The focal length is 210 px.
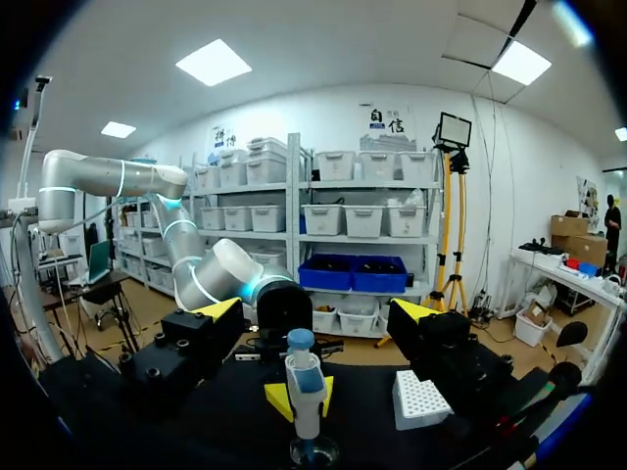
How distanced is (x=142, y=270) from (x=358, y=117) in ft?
12.01

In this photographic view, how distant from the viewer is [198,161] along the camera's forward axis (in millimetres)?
2471

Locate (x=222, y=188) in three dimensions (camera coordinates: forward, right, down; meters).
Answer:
(1.787, -0.897, -0.380)

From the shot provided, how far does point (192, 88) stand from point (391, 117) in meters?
2.33

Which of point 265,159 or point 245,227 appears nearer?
point 265,159

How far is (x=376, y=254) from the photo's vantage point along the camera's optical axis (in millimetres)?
2034

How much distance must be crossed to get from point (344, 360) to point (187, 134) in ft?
11.69

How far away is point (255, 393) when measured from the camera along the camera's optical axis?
33.7cm

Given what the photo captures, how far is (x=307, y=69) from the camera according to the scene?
5.463 ft

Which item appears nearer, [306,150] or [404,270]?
[404,270]

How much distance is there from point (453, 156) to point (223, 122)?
2.73 metres

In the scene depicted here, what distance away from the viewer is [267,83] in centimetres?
190.5

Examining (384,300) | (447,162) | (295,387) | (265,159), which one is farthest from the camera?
(384,300)

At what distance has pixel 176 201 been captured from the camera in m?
0.52

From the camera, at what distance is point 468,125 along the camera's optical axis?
1.03 meters

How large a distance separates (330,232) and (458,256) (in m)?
1.10

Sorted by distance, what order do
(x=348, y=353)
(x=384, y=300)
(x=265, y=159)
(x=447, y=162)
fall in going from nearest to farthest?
1. (x=447, y=162)
2. (x=348, y=353)
3. (x=265, y=159)
4. (x=384, y=300)

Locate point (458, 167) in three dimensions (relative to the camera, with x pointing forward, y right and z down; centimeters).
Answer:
(137.1, 115.9, -50.2)

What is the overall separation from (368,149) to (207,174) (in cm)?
166.6

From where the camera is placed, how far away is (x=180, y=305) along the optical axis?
30.8 centimetres

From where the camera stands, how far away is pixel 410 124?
1830mm

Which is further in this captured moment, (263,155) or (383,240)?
(263,155)

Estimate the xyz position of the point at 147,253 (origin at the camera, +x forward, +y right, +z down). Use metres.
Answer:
(2.217, -2.457, 0.354)
